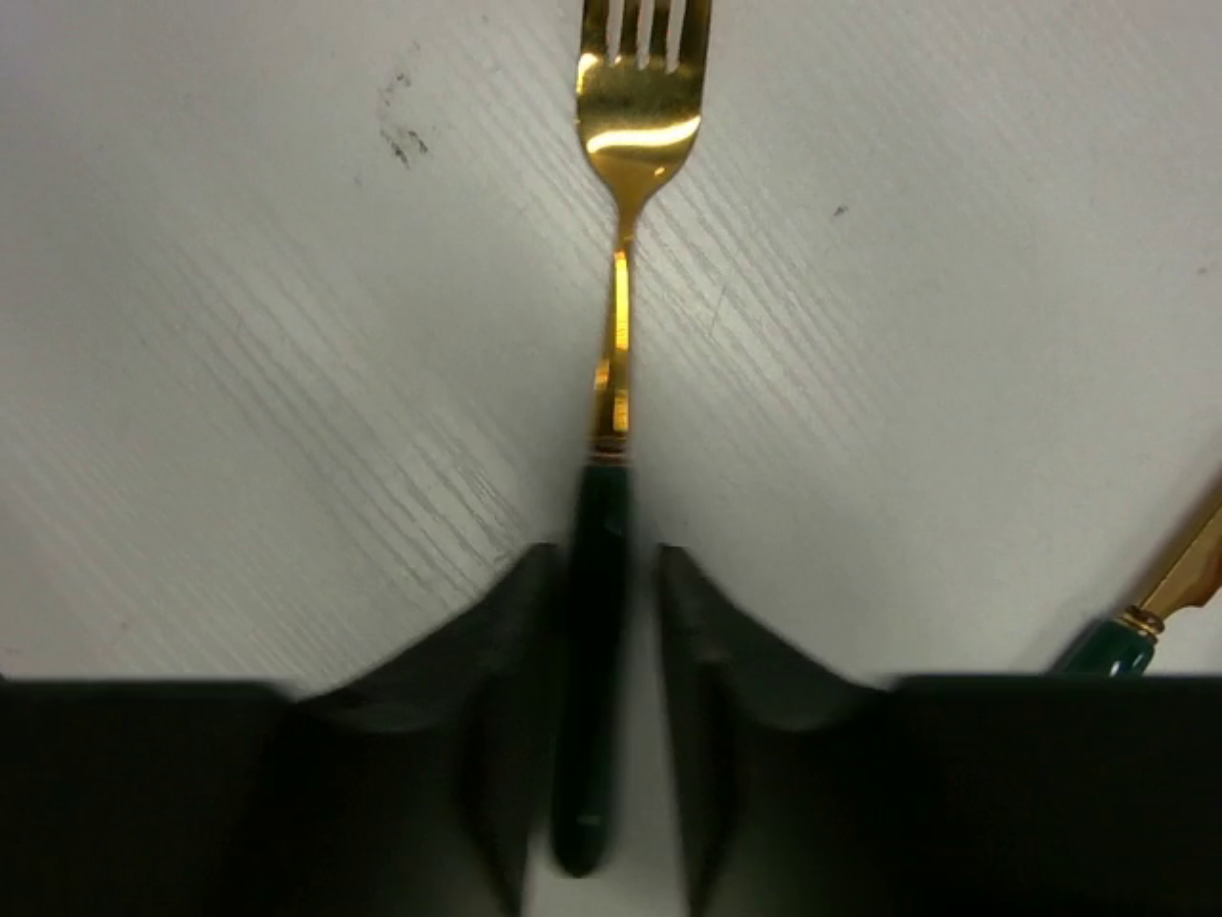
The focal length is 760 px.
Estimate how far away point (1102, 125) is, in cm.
13.9
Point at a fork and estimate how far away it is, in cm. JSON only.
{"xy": [638, 100], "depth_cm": 14.1}
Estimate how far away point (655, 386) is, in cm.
14.6
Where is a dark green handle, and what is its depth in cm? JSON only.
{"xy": [596, 602], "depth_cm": 14.6}
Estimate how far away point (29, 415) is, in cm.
15.1
